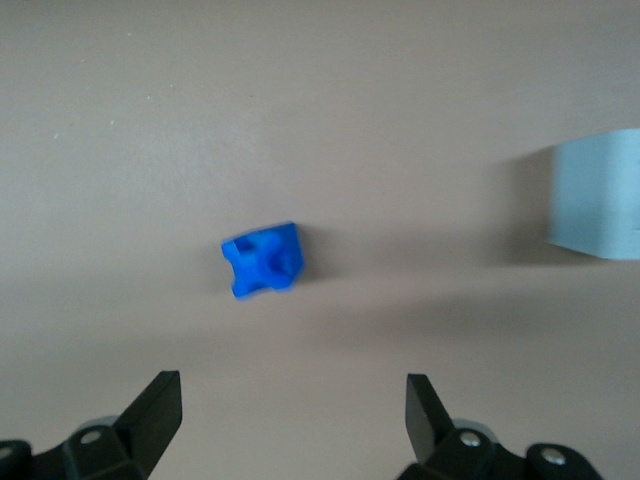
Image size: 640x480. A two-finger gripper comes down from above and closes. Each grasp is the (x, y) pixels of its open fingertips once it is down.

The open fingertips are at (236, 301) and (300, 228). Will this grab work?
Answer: Yes

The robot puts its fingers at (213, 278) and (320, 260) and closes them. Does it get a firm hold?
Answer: Yes

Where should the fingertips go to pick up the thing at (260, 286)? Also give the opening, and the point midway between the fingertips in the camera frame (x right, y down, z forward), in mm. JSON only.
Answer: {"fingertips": [[248, 211], [275, 306]], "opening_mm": 80, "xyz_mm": [-50, 15, 309]}

